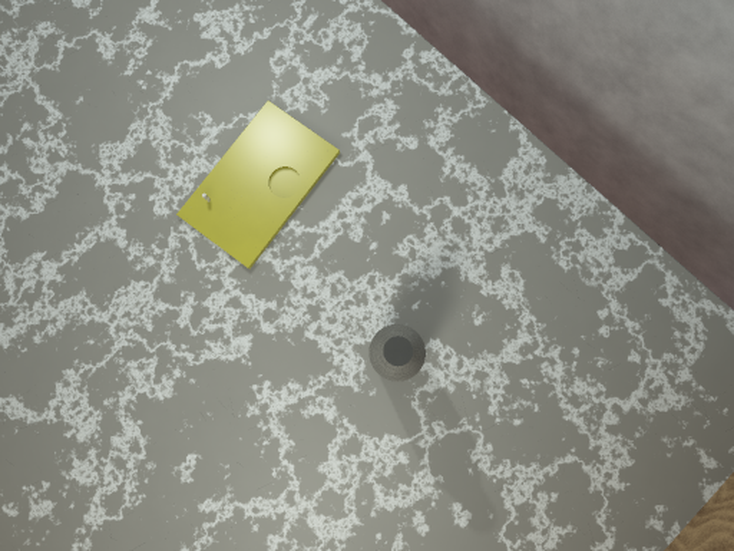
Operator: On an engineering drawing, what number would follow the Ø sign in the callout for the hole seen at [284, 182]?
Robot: 4 cm
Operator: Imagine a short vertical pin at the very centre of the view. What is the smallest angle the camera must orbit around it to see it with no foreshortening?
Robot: 80 degrees
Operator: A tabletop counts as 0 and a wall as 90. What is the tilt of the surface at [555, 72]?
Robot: 90 degrees
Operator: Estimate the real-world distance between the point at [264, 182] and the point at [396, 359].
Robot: 34 cm
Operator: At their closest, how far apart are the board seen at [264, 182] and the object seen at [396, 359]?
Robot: 20 cm
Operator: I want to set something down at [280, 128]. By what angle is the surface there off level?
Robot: 0 degrees
